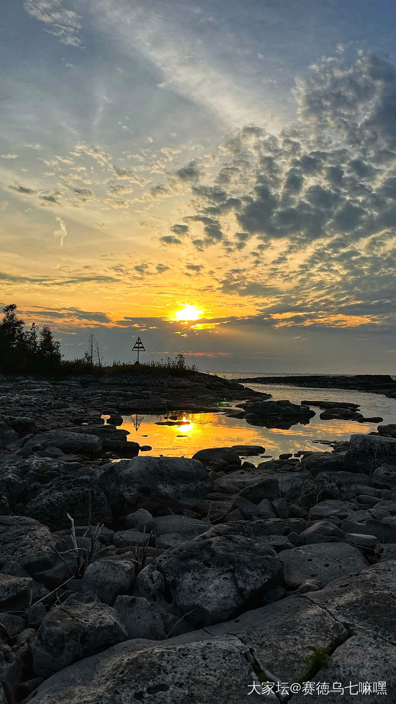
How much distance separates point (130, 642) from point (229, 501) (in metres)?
4.36

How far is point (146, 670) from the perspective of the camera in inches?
99.0

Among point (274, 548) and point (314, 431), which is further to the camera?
point (314, 431)

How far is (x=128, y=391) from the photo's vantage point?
2883 cm

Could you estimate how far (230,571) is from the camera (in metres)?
3.36

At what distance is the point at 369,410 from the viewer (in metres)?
25.4

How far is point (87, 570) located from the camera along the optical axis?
3.75 metres

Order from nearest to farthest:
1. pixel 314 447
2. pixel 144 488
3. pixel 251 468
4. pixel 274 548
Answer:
pixel 274 548
pixel 144 488
pixel 251 468
pixel 314 447

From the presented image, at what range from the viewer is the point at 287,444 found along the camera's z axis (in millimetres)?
13406

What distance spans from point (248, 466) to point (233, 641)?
7280 millimetres

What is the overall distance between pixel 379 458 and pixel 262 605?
6.42 meters

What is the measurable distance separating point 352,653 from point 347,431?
48.7 feet

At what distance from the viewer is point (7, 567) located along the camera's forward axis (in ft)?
13.1

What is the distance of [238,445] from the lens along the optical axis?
12266 millimetres

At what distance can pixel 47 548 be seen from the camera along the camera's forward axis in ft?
13.7

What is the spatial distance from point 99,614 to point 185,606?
0.65 m

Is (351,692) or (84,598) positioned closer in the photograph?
(351,692)

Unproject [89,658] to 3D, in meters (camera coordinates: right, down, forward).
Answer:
(-0.69, 1.94, 2.73)

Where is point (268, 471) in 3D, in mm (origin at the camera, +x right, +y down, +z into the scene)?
(1497, 2534, 9133)

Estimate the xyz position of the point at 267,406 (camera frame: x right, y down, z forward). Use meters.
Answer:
(3.40, 2.69, 21.22)

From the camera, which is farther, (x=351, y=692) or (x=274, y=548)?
(x=274, y=548)

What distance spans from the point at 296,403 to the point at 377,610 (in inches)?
1073

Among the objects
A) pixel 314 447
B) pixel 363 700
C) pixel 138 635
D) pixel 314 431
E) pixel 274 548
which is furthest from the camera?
pixel 314 431
